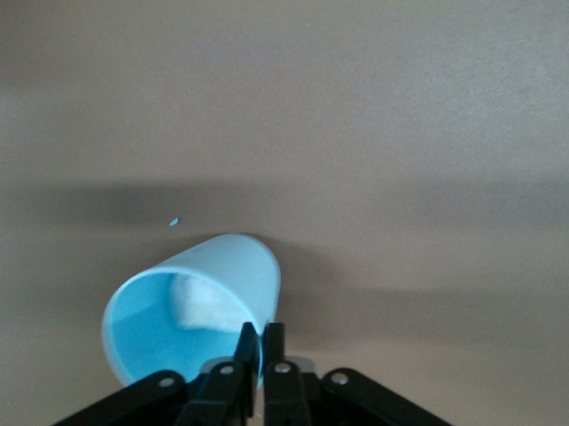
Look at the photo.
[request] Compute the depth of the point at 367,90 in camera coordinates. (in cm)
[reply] About 19.1 cm from the camera.
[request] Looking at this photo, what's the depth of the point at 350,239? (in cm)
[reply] Its depth is about 21.0 cm.
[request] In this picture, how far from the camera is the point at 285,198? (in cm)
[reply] The point at 285,198 sits about 20.9 cm away.
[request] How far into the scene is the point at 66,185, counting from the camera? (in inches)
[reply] The camera is 8.8 in from the point at 66,185.
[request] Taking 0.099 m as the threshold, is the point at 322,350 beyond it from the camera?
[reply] Yep.
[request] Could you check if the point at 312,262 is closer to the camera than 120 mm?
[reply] Nope.
